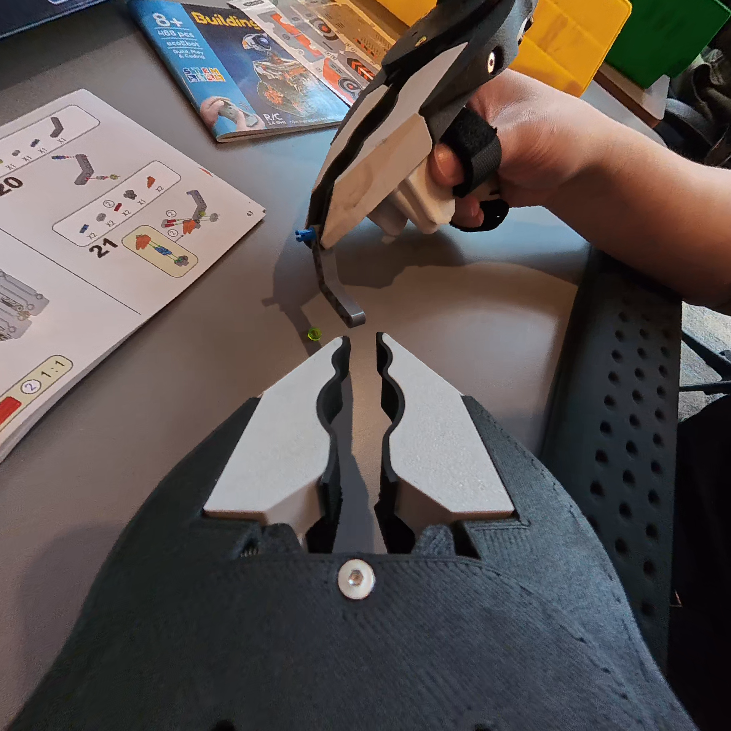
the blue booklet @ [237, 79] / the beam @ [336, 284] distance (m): 0.202
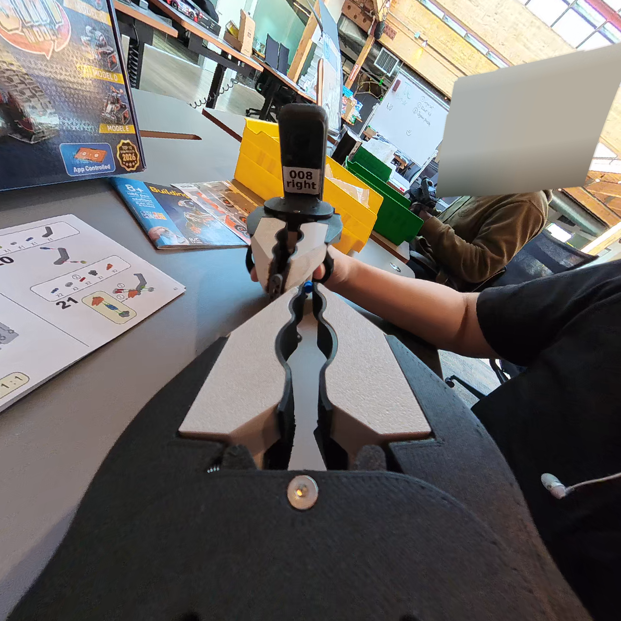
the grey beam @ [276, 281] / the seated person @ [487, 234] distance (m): 0.966
